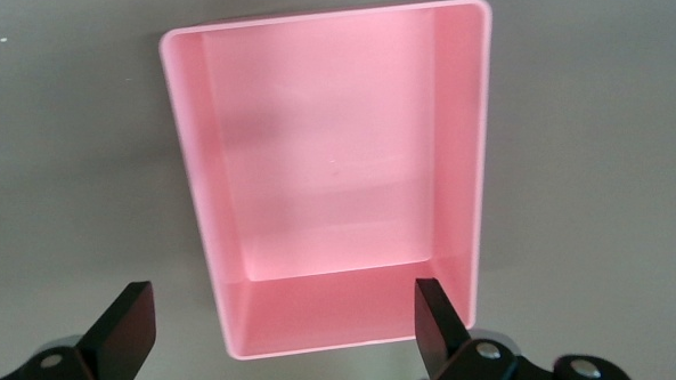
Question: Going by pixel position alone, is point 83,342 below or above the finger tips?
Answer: Below.

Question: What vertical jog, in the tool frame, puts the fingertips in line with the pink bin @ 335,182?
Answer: 3.6 centimetres down.

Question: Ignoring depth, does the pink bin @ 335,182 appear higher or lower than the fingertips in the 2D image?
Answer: Higher.

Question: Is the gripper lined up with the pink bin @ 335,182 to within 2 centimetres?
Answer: No.

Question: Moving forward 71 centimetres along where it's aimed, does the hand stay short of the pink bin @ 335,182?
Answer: No.

